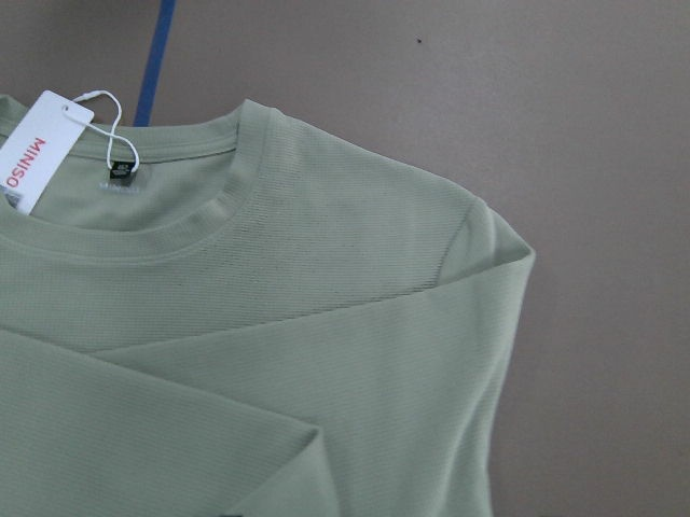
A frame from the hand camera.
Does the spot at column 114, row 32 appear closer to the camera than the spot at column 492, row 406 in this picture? No.
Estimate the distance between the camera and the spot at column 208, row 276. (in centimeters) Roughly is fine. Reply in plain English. Close to 32 centimeters.
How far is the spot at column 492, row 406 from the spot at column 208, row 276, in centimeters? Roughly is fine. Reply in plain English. Looks like 19 centimeters.
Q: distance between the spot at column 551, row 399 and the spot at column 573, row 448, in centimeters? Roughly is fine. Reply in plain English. They're about 3 centimeters apart.
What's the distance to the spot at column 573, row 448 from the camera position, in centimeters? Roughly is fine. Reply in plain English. That's 30 centimeters.
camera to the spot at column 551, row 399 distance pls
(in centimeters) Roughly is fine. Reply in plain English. 31 centimeters from the camera.
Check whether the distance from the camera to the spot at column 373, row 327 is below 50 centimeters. Yes.
